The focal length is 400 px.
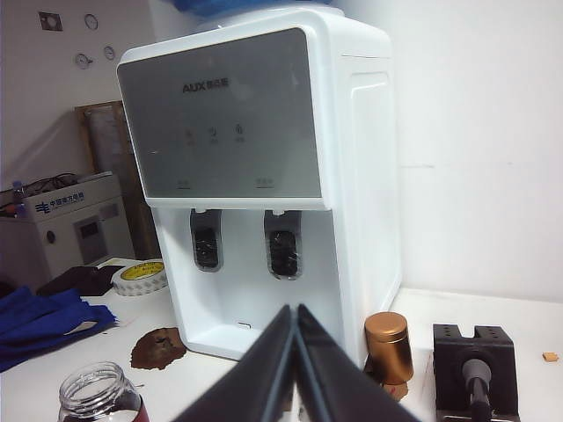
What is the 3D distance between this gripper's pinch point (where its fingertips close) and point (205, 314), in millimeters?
466

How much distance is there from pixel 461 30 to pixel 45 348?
72.4 cm

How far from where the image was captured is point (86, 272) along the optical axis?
0.802 meters

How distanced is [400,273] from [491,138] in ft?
0.769

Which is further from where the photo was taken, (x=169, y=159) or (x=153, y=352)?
(x=153, y=352)

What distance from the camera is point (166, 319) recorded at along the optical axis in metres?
0.633

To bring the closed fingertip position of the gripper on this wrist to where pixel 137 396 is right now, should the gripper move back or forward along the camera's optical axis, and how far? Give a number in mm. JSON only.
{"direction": "forward", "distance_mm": 224}

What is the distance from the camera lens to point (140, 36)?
2.713 metres

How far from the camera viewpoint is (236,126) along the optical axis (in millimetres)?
381

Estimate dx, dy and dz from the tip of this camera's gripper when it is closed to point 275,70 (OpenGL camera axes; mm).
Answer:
(0, 158, -252)

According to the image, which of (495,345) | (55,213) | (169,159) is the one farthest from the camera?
(55,213)

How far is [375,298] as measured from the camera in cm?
49.0

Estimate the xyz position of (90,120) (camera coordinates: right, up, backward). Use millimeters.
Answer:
(-1035, 477, -2122)

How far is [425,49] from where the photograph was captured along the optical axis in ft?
1.760

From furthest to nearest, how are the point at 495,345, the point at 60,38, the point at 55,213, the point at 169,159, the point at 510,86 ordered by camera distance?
the point at 60,38
the point at 55,213
the point at 510,86
the point at 169,159
the point at 495,345

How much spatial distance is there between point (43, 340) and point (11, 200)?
4.913 ft

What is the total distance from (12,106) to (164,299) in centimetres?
178.5

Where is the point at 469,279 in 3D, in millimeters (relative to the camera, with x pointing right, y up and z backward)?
(273, -103, -601)

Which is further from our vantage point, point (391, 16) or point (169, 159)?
point (391, 16)

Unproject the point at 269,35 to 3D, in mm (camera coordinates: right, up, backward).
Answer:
(-14, 148, -340)

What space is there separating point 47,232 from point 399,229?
1527mm

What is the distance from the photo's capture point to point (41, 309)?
66.9cm

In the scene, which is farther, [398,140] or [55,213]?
[55,213]

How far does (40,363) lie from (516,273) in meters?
0.677

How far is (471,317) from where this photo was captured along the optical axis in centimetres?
54.7

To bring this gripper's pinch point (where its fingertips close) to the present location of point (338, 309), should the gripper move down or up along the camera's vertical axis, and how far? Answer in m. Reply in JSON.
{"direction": "down", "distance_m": 0.080}

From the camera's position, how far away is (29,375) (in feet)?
1.743
